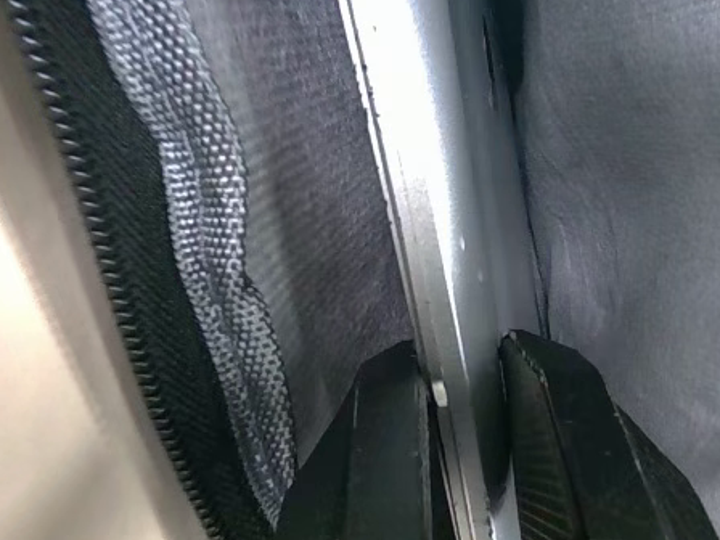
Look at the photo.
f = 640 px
> How far does the silver laptop @ 428,208 lie from the point of view of this shot? No need to be exact. Write numbers in words.
seven centimetres
> Range to pixel 576,434? No need to be exact. Write numbers in words.
seven centimetres
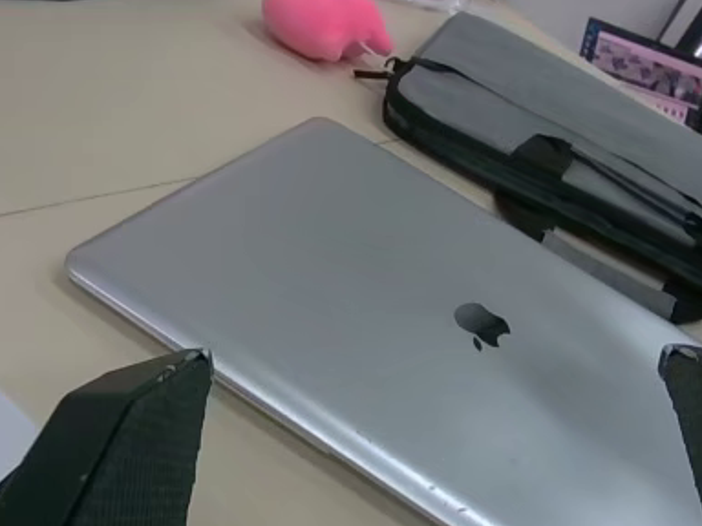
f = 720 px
> How far does pixel 516,399 lie from the point of view of this shot? No need to be exact. Write numbers in words.
thirty-three centimetres
> Range to pixel 604,291? No need to be exact. Write numbers in words.
forty-three centimetres
